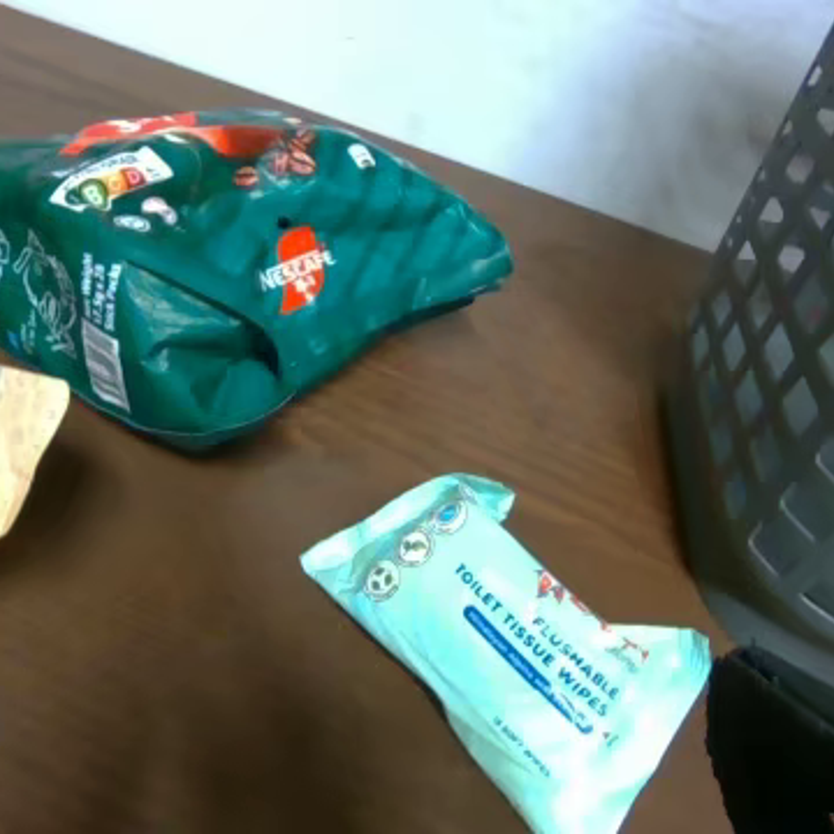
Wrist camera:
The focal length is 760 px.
Prompt: To drag the light blue wipes packet at pixel (566, 691) toward the centre of the photo, which way should it be pulled, right or left?
Response: Left

Prompt: Seen from the wrist camera, if a straight sideways move brings the gripper against the light blue wipes packet at pixel (566, 691), which side of the light blue wipes packet at pixel (566, 691), left or right, gets touched?
Response: Left

